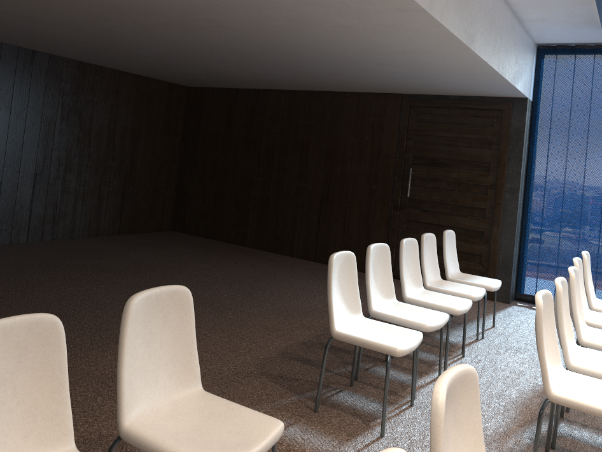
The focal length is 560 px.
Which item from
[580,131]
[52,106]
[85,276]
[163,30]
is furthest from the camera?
[52,106]

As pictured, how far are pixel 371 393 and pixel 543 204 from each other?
4.03 meters

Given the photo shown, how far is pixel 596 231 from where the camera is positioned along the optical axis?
6.51 meters

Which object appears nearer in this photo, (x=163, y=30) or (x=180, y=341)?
(x=180, y=341)

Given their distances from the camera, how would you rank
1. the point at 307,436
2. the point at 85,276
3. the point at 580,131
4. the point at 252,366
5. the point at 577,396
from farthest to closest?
the point at 580,131 > the point at 85,276 > the point at 252,366 > the point at 307,436 > the point at 577,396

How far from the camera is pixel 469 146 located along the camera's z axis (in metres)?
6.98

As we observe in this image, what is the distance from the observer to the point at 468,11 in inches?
161

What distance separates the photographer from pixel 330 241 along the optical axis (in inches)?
315

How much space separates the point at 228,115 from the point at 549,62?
478 centimetres

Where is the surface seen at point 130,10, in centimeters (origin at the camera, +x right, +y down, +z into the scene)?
(-133, -166, 412)

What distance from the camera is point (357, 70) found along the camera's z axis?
5.84 m

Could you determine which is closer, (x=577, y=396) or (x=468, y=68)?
(x=577, y=396)

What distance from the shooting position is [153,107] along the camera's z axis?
8691 millimetres

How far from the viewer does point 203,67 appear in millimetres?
6836

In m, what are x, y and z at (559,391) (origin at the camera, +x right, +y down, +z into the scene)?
(1.25, 0.79, 2.87)

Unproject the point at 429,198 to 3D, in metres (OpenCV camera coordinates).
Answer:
(1.66, -0.36, 7.27)

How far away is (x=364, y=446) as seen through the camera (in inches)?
124

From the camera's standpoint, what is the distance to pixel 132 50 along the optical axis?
6009 mm

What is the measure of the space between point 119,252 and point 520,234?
5072 mm

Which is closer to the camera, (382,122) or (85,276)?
(85,276)

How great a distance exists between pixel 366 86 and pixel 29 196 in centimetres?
457

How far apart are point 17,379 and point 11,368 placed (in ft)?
0.14

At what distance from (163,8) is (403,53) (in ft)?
6.76
